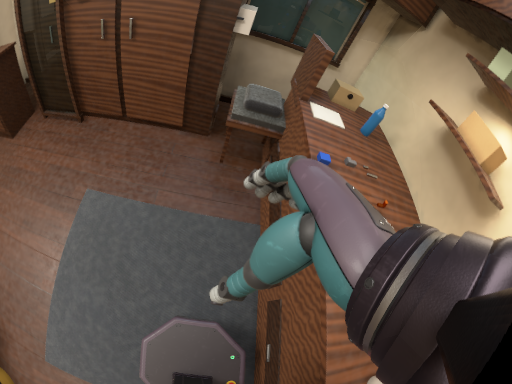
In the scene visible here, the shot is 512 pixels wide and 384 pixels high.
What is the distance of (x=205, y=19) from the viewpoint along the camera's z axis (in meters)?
0.988

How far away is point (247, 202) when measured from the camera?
161.4cm

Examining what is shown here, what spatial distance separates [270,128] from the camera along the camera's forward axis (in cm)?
140.5

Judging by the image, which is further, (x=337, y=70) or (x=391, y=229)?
(x=337, y=70)

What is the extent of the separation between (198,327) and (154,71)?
166.8 cm

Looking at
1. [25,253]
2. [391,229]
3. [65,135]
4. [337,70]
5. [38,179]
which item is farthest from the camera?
[337,70]

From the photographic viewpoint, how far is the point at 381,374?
40 mm

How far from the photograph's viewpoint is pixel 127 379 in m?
0.697

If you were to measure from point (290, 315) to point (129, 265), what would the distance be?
3.207 feet

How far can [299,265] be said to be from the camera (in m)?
0.099

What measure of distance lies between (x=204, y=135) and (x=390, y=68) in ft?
6.018

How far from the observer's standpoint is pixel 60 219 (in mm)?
1043

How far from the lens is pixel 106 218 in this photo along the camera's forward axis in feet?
3.854

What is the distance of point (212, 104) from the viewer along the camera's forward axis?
1.566 m

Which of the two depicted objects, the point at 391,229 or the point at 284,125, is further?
the point at 284,125

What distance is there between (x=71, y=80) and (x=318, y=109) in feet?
6.583

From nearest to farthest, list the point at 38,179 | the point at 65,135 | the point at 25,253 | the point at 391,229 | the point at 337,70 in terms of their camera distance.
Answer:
the point at 391,229 < the point at 25,253 < the point at 38,179 < the point at 65,135 < the point at 337,70

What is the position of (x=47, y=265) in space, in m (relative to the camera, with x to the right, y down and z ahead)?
(-1.400, 0.494, 0.853)

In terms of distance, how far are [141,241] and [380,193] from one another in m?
1.428

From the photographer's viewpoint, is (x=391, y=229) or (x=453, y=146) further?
(x=453, y=146)

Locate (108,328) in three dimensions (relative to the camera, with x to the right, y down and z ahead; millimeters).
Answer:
(-860, 796, 831)

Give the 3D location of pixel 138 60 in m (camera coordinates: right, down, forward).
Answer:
(-0.862, -0.965, 1.166)

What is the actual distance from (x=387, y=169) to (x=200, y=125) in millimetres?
1509
